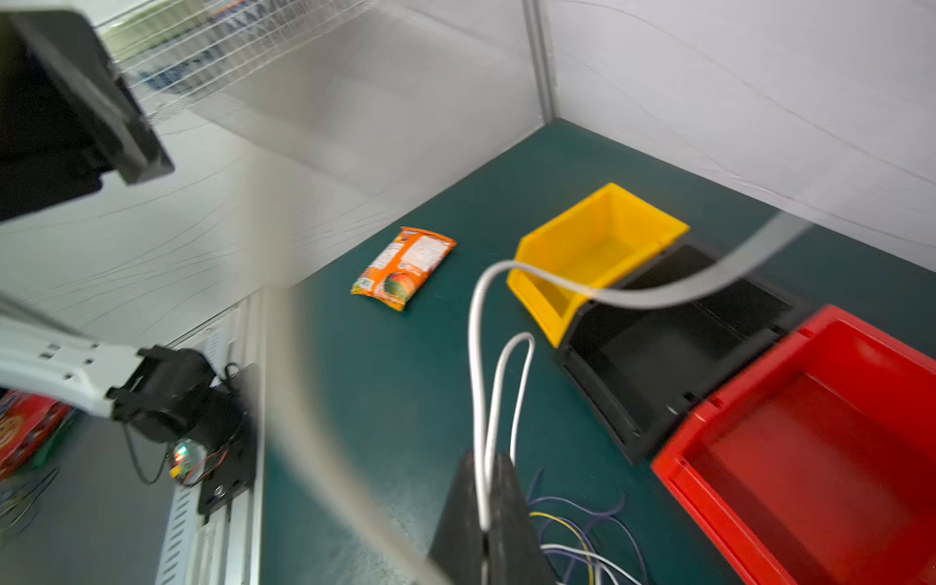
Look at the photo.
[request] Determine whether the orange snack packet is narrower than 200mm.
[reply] yes
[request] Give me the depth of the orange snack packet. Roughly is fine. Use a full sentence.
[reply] The camera is separated from the orange snack packet by 562mm.
